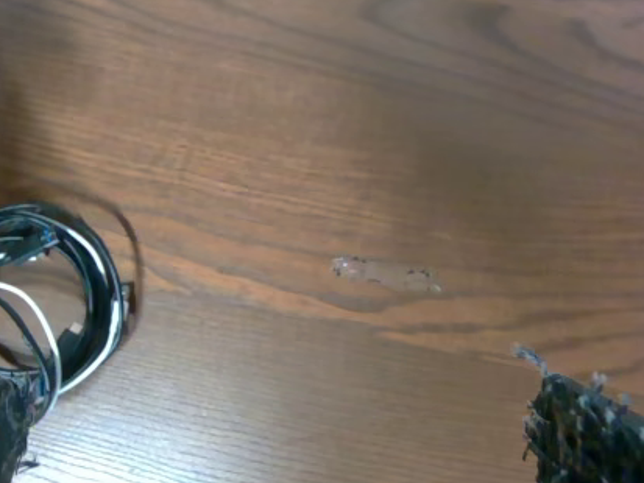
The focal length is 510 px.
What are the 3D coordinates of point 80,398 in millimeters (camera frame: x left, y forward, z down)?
(174, 345, 113)

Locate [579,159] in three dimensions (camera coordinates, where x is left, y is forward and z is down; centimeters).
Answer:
(-19.8, 41.4, -6.3)

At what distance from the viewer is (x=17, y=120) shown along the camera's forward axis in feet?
1.243

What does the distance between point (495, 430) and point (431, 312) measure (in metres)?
0.093

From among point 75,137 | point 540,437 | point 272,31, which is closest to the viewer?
point 540,437

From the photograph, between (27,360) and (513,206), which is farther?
(513,206)

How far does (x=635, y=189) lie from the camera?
1.355ft

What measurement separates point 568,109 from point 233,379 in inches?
13.14

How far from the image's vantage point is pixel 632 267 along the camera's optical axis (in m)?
0.401

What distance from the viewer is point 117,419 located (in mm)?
345

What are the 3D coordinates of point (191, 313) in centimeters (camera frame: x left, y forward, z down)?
(9.7, 36.4, 5.3)

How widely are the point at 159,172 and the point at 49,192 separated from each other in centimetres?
8.7

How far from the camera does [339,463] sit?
35.5 centimetres

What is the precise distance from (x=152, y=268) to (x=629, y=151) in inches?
14.91

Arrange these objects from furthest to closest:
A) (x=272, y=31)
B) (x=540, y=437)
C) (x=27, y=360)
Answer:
(x=272, y=31)
(x=27, y=360)
(x=540, y=437)

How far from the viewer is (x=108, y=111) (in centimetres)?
38.7

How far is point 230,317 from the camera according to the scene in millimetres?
366

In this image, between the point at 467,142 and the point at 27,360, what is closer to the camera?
the point at 27,360

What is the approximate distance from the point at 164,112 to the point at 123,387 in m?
0.212

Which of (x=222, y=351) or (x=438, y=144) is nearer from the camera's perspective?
(x=222, y=351)

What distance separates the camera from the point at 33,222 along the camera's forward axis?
34.4 centimetres

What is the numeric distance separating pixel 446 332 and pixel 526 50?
0.781ft

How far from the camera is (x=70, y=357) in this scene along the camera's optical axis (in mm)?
339
